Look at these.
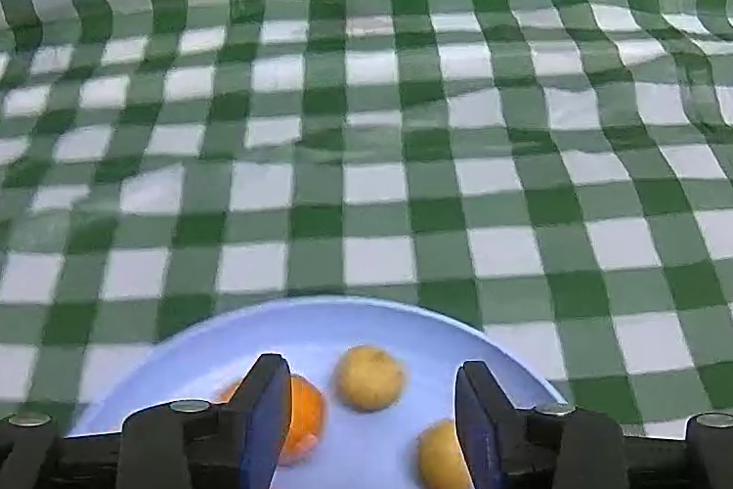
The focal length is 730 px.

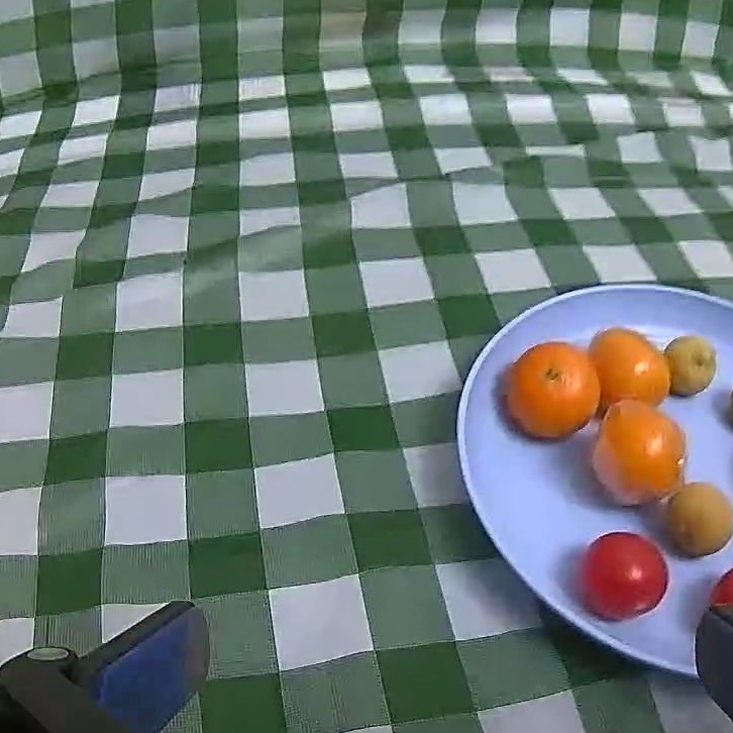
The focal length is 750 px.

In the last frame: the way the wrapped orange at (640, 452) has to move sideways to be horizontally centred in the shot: left.
